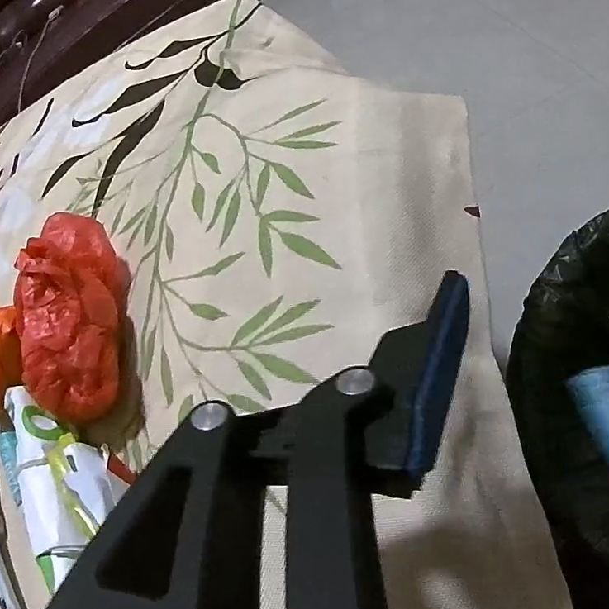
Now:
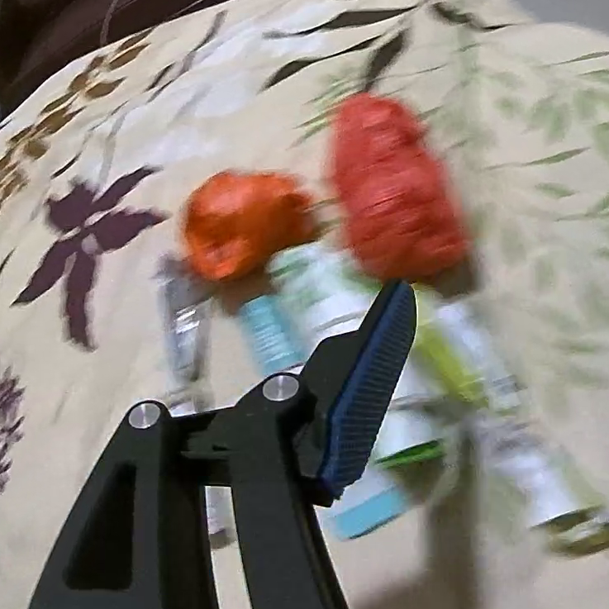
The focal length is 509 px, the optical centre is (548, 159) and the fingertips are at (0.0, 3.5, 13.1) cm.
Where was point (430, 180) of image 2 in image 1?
[68, 324]
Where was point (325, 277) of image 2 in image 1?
[21, 421]
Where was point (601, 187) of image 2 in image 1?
[249, 306]
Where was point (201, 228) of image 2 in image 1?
out of view
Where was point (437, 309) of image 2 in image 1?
[82, 462]
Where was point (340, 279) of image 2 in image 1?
[25, 425]
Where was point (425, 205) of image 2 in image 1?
[58, 355]
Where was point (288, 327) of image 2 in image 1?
[14, 464]
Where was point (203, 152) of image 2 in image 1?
[1, 272]
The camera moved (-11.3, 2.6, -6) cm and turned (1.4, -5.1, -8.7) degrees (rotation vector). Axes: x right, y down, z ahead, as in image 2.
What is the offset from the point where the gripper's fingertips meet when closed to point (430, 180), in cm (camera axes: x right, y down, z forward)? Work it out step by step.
Same point in image 1: (68, 324)
Lens distortion: too large to triangulate
Estimated depth ≈ 17.1 cm
Right of the camera = (x - centre x) × depth / focal length = (430 - 548) × 17.1 / 509 = -4.0 cm
Down from the camera = (y - centre y) × depth / focal length = (180 - 159) × 17.1 / 509 = 0.7 cm
From the fingertips = (right, down, depth) - fingertips = (-4.0, 0.7, 17.1) - (0.0, 3.5, 13.1) = (-4.0, -2.8, 4.0) cm
Between the fingers? no
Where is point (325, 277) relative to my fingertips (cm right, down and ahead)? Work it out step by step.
Same point in image 1: (21, 421)
Lens distortion: too large to triangulate
Estimated depth ≈ 15.4 cm
Right of the camera ≈ -7.4 cm
Down from the camera ≈ 3.9 cm
From the fingertips = (right, down, depth) - fingertips = (-7.4, 3.9, 15.4) - (0.0, 3.5, 13.1) = (-7.4, 0.4, 2.3) cm
Between the fingers? no
